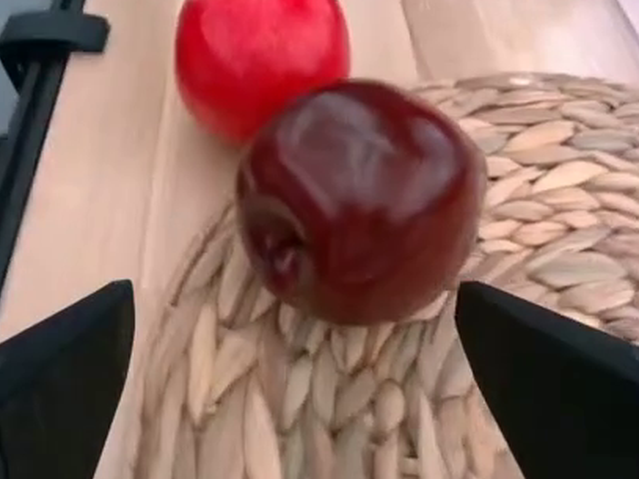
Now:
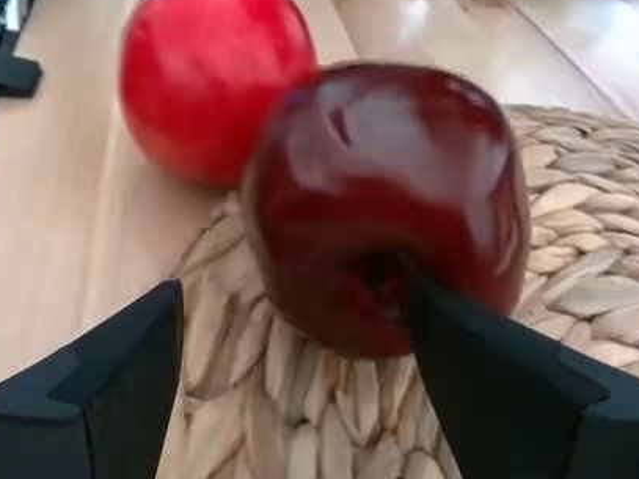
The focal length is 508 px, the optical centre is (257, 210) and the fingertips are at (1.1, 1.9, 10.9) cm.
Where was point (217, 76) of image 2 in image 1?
[253, 65]
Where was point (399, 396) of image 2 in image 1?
[381, 340]
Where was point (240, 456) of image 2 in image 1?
[254, 373]
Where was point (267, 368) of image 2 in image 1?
[281, 311]
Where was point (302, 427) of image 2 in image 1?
[301, 357]
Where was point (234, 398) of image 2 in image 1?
[254, 331]
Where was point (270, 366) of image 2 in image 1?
[283, 310]
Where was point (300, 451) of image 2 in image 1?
[298, 374]
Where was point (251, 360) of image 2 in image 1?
[269, 303]
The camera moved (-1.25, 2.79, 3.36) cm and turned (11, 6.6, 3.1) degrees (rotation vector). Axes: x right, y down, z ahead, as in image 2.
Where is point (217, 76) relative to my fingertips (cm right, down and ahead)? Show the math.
Match in image 1: (253, 65)
Lens distortion: small
With the camera's turn undone = (253, 65) rotated by (-11, -6.6, -3.1) degrees = (190, 167)
Parallax in y = 167 − 76 = 91 px
Pixels from centre = 167 − 210 = -43 px
Depth = (focal length × move down − pixels from centre × move ahead) / parallax = (508 × 2.79 − (-43) × 3.36) / 91 = (1417.32 − (-144.48)) / 91 = 1561.8 / 91 = 17.2 cm
Right of the camera = (x − centre x) × depth / focal length = (217 − 257) × 17.2 / 508 = -1.4 cm
Down from the camera = (y − centre y) × depth / focal length = (76 − 210) × 17.2 / 508 = -4.5 cm
From the fingertips = (right, down, depth) − fingertips = (-1.4, -4.5, 17.2) − (1.1, 1.9, 10.9) = (-2.5, -6.4, 6.3) cm
If I closed now, would that point be between the fingertips? no
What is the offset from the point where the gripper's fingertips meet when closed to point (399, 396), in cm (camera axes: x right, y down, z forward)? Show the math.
Match in image 1: (381, 340)
Lens distortion: small
With the camera's turn undone = (381, 340) rotated by (-11, -6.6, -3.1) degrees = (337, 440)
Parallax in x = 337 − 399 = -62 px
Pixels from centre = 337 − 257 = 80 px
Depth = (focal length × move right − pixels from centre × move ahead) / parallax = (508 × (-1.25) − 80 × 3.36) / (-62) = (-635 − 268.8) / (-62) = -903.8 / (-62) = 14.6 cm
Right of the camera = (x − centre x) × depth / focal length = (399 − 257) × 14.6 / 508 = 4.1 cm
Down from the camera = (y − centre y) × depth / focal length = (396 − 210) × 14.6 / 508 = 5.3 cm
From the fingertips = (right, down, depth) − fingertips = (4.1, 5.3, 14.6) − (1.1, 1.9, 10.9) = (3.0, 3.4, 3.7) cm
If I closed now, would that point be between the fingertips? no
